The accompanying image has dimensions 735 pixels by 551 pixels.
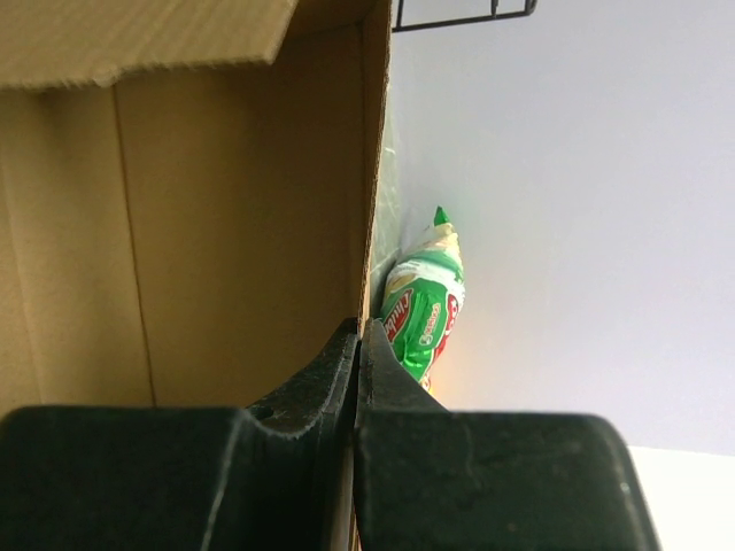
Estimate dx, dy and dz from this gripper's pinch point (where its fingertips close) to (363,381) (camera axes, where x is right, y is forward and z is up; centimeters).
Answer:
(0.3, -5.7, -0.4)

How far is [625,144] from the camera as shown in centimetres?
58.3

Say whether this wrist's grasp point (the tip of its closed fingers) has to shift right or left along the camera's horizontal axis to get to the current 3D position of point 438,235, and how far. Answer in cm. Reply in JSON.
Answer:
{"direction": "right", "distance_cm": 9.4}

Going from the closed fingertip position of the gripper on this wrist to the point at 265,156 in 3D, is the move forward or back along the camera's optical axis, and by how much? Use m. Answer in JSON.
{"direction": "forward", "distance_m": 0.026}

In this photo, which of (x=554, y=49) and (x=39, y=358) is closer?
(x=39, y=358)

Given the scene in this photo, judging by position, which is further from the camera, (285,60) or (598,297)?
(598,297)

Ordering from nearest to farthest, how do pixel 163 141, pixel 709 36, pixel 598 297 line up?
1. pixel 163 141
2. pixel 709 36
3. pixel 598 297

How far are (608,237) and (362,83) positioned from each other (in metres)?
0.588

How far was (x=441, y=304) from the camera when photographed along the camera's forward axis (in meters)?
0.493

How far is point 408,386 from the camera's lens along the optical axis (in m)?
0.089

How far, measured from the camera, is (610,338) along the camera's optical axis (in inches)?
27.93

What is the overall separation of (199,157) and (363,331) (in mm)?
104

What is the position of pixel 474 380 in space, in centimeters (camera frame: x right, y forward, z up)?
(17.9, 81.7, -19.5)

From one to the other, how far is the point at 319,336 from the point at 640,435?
2.637 feet

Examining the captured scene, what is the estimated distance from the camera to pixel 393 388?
0.088 m

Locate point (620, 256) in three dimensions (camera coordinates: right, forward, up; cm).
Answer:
(35.3, 64.9, 2.4)

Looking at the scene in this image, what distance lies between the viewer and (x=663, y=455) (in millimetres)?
758

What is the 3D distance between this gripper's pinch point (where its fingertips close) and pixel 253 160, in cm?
8.0

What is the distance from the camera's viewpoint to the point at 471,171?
0.655m

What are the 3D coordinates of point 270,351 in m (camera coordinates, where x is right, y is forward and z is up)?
(-0.043, 0.182, -0.032)

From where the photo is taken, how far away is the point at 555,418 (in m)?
0.034

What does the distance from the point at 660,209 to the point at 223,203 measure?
0.620 meters

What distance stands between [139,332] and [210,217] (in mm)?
57

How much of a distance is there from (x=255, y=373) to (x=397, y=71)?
1.786 ft

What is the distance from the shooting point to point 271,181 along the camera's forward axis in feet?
0.577

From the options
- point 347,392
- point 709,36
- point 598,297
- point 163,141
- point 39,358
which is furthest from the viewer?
point 598,297
